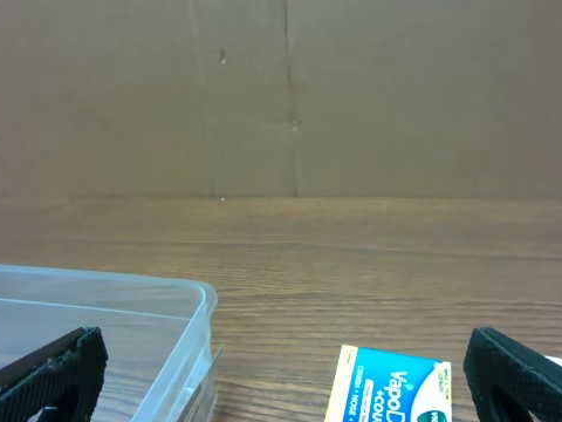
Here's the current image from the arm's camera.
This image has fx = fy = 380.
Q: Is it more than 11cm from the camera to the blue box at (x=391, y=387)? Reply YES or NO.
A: YES
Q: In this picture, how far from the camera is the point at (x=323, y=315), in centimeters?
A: ~38.1cm
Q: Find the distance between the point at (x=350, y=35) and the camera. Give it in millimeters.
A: ~529mm
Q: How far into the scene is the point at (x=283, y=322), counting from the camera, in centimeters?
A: ~37.7cm
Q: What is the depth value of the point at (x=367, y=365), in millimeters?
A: ~286mm
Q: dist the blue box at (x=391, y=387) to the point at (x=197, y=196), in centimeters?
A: ~50.2cm
